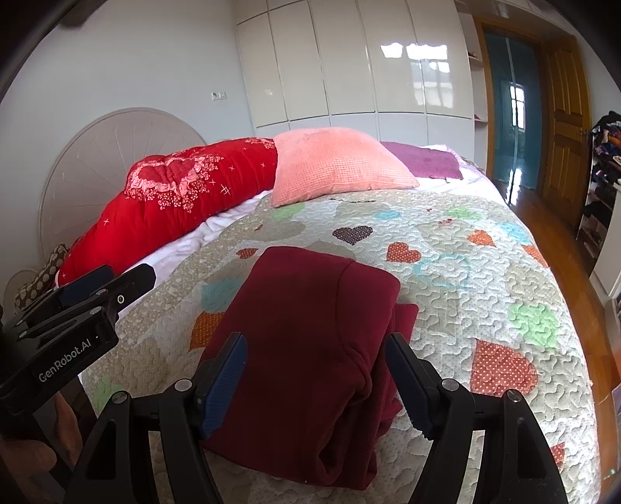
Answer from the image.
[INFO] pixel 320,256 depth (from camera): 287 mm
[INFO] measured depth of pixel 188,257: 477 mm
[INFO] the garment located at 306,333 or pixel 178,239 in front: the garment located at 306,333
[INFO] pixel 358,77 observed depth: 1457 mm
